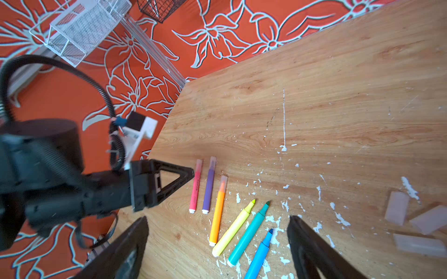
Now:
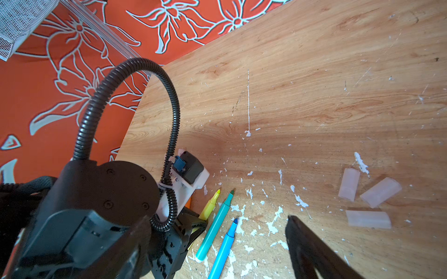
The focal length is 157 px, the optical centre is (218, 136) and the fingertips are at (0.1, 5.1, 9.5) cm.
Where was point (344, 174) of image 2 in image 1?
[391, 197]
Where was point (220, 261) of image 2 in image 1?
[254, 269]
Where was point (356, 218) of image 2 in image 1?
[406, 243]
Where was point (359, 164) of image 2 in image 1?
[408, 189]
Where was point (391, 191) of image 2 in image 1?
[444, 220]
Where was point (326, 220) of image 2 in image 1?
[372, 242]
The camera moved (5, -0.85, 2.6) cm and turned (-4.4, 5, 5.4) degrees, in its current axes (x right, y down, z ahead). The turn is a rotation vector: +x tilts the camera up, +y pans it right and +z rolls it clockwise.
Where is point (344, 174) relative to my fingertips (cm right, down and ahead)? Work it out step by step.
Same point in image 1: (391, 197)
Lens distortion: small
Corrected for the turn = (391, 197) rotated by (4.4, -5, -5.4) degrees = (364, 165)
Disparity in x = 364 - 344 = 20 px
Pixels from centre = 364 - 218 = 146 px
Depth = (focal length * move right - pixels from centre * move ahead) / disparity = (157 * 5 - 146 * 2.6) / 20 = (785 - 379.6) / 20 = 405.4 / 20 = 20.3 cm
Right of the camera: about 16.4 cm
Down from the camera: about 4.6 cm
From the fingertips = (right, down, depth) - fingertips = (16.4, 4.6, 20.3) - (0.1, 5.1, 9.5) = (16.3, -0.5, 10.8) cm
Between the fingers? no
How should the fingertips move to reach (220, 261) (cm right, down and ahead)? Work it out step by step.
Same point in image 1: (254, 269)
Lens distortion: small
Corrected for the turn = (254, 269) rotated by (4.4, -5, -5.4) degrees = (249, 244)
Disparity in x = 249 - 220 = 29 px
Pixels from centre = 249 - 218 = 31 px
Depth = (focal length * move right - pixels from centre * move ahead) / disparity = (157 * 5 - 31 * 2.6) / 29 = (785 - 80.6) / 29 = 704.4 / 29 = 24.3 cm
Right of the camera: about 0.3 cm
Down from the camera: about 18.2 cm
From the fingertips = (right, down, depth) - fingertips = (0.3, 18.2, 24.3) - (0.1, 5.1, 9.5) = (0.2, 13.1, 14.8) cm
Between the fingers? no
